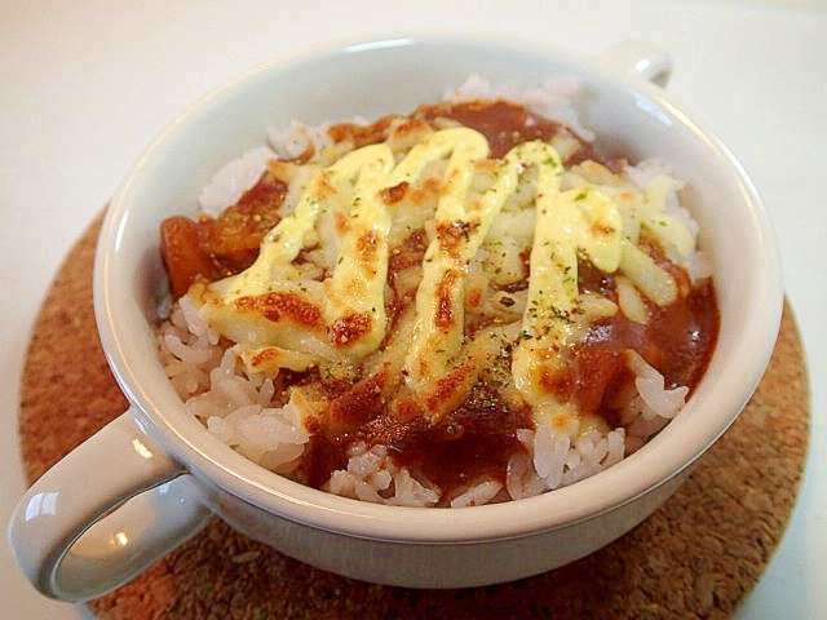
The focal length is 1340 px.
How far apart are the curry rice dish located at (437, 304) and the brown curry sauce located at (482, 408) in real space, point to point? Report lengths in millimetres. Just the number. 25
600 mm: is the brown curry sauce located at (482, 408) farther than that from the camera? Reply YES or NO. NO
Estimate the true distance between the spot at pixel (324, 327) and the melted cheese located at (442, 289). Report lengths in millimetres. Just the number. 25
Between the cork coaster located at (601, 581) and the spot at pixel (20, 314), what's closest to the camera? cork coaster located at (601, 581)
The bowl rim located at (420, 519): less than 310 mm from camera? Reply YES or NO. YES
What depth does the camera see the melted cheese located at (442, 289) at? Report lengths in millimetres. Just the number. 276
